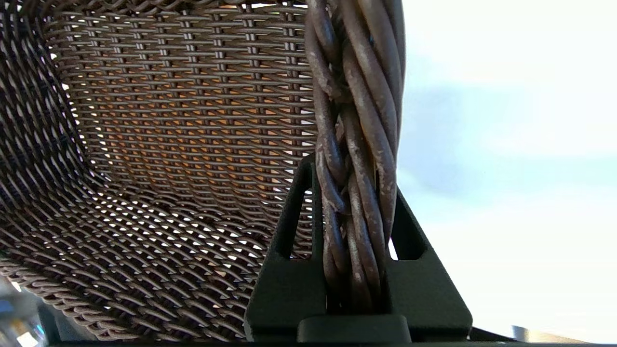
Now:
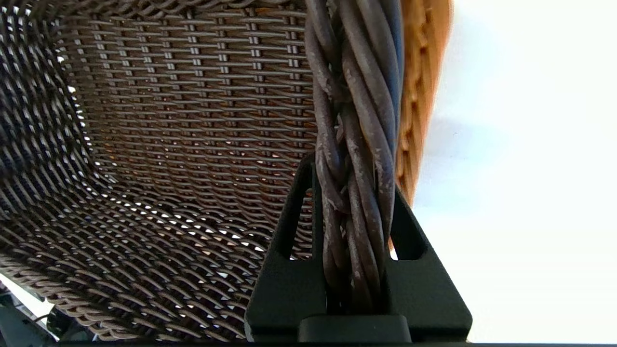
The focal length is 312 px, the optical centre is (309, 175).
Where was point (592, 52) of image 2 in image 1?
[409, 42]
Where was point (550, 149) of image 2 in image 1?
[413, 115]
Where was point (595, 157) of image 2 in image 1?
[442, 113]
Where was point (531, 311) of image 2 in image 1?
[456, 258]
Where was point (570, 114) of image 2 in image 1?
[415, 86]
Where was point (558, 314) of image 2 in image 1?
[475, 255]
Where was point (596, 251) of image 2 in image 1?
[476, 188]
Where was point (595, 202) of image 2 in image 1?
[457, 147]
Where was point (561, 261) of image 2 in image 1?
[457, 204]
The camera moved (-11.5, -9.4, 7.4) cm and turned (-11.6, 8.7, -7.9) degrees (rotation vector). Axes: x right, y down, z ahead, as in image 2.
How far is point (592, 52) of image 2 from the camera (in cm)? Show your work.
Same point in image 1: (409, 42)
Lens distortion: small
Corrected for the turn = (409, 42) rotated by (11.6, -8.7, 7.9) degrees = (389, -19)
Shift in x = 389 − 592 = -203 px
Pixels from centre = 389 − 309 = 80 px
Depth = (focal length × move right − pixels from centre × move ahead) / shift = (312 × (-11.5) − 80 × 7.4) / (-203) = (-3588 − 592) / (-203) = -4180 / (-203) = 20.6 cm
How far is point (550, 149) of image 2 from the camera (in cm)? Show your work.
Same point in image 1: (413, 115)
Lens distortion: small
Corrected for the turn = (413, 115) rotated by (11.6, -8.7, 7.9) degrees = (378, 62)
Shift in x = 378 − 550 = -172 px
Pixels from centre = 378 − 309 = 69 px
Depth = (focal length × move right − pixels from centre × move ahead) / shift = (312 × (-11.5) − 69 × 7.4) / (-172) = (-3588 − 510.6) / (-172) = -4098.6 / (-172) = 23.8 cm
